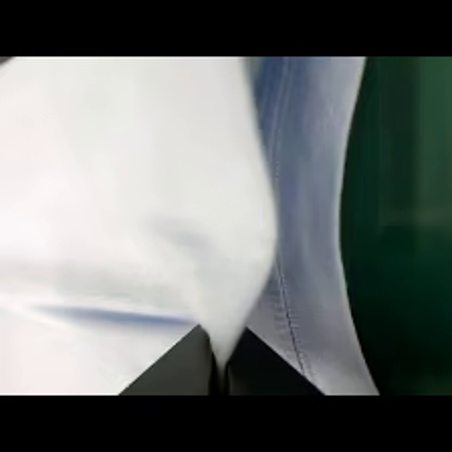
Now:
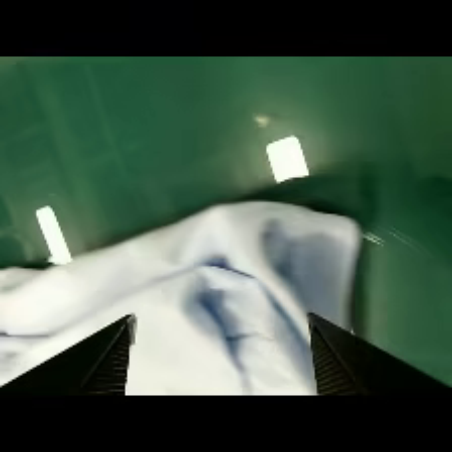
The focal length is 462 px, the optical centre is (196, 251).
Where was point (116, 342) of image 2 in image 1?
on the gripper
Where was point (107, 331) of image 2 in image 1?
on the gripper
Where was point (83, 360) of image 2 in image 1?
on the gripper
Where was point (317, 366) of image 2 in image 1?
on the gripper
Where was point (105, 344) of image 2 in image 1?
on the gripper
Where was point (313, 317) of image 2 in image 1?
on the gripper
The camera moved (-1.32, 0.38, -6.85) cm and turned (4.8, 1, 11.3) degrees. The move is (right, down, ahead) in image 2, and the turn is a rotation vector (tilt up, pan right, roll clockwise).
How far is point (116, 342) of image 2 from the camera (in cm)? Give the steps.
Same point in image 1: it moves with the camera, so can't triangulate
Estimated depth ≈ 14.3 cm
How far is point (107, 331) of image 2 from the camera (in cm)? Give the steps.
Same point in image 1: it moves with the camera, so can't triangulate
Estimated depth ≈ 14.8 cm
